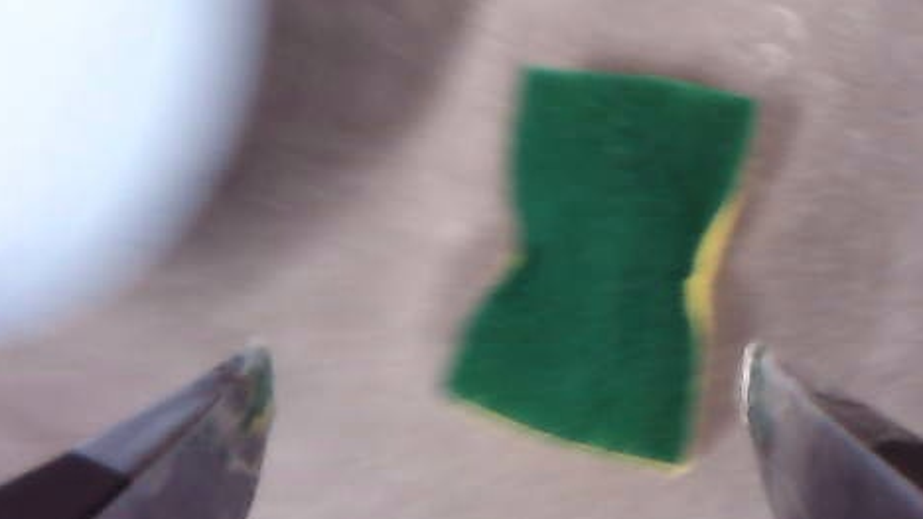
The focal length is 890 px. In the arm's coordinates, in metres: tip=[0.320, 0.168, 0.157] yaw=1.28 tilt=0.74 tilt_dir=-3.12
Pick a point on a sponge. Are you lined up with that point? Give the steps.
Sponge: at (578, 348)
Spot straight below the gripper: (640, 458)
Gap right in the image: about -0.011 m
Gap up in the image: about 0.026 m
Image right, in the arm's axes = (cos(yaw), sin(yaw)) = (cos(1.28), sin(1.28)) = (0.287, 0.958)
Image up, in the arm's axes = (-sin(yaw), cos(yaw)) = (-0.958, 0.287)
Move = gap right * image right + gap up * image up = -0.011 * (0.287, 0.958) + 0.026 * (-0.958, 0.287) = (-0.028, -0.003) m
Target = tip + move = (0.320, 0.168) + (-0.028, -0.003) = (0.292, 0.165) m
Length of the move = sqrt((-0.028)^2 + (-0.003)^2) = 0.028 m
Lined up (within 0.02 m)? 0.028 >= 0.02, so no
